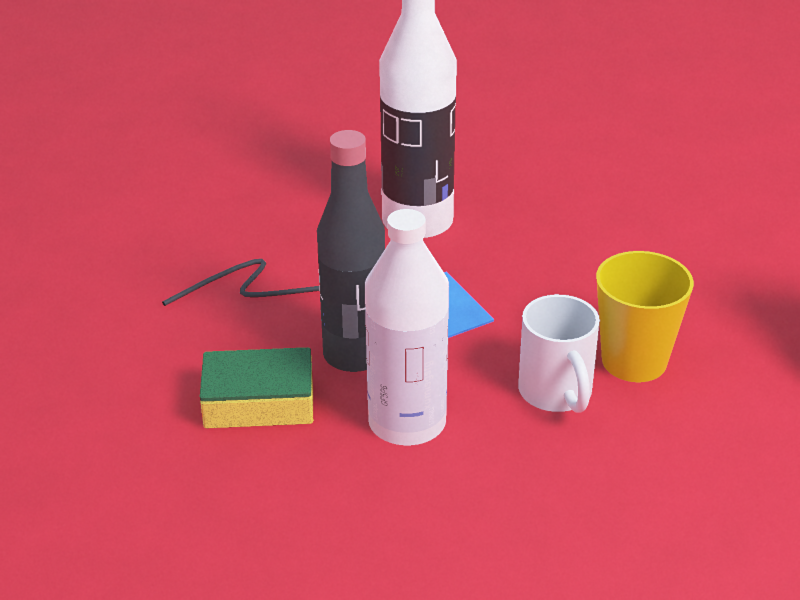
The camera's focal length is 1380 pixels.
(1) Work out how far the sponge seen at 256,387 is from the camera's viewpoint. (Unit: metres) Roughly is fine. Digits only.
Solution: 1.2
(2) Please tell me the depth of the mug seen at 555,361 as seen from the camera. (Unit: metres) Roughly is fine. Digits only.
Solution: 1.2
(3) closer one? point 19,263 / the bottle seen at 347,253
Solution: bottle seen at 347,253
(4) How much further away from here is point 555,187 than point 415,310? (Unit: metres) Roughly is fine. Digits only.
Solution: 0.4
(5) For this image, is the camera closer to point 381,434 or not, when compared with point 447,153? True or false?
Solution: true
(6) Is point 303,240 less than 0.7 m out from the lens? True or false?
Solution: false
